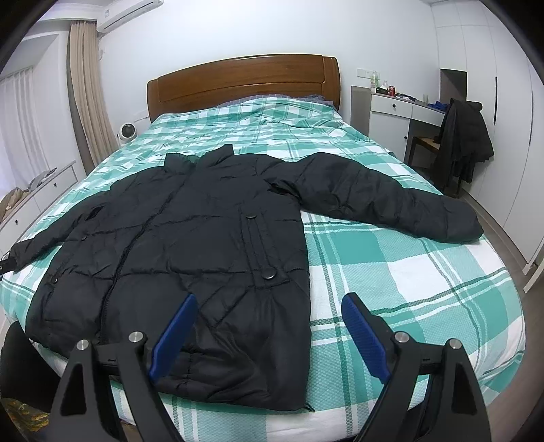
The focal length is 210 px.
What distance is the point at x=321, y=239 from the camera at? 31.5 centimetres
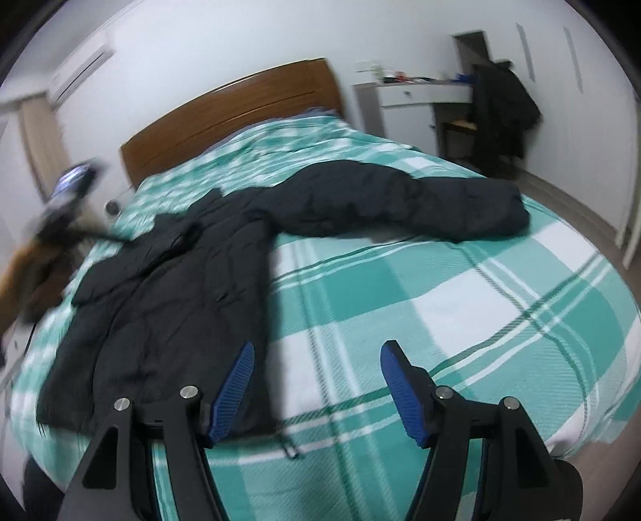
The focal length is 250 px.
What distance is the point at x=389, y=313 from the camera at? 22.6 centimetres
